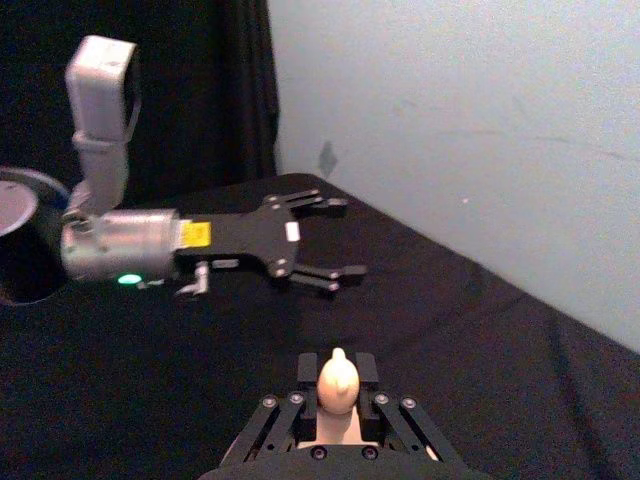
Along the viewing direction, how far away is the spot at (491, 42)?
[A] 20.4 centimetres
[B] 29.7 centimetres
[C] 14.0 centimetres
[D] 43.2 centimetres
D
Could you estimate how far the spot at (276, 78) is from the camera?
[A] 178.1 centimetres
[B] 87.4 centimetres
B
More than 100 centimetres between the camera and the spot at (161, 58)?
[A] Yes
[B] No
B
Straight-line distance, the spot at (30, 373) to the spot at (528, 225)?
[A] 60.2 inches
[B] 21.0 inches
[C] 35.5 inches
B
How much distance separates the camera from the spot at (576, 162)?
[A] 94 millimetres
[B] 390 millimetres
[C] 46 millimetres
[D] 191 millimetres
B
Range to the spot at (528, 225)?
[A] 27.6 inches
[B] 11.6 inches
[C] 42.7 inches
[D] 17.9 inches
D
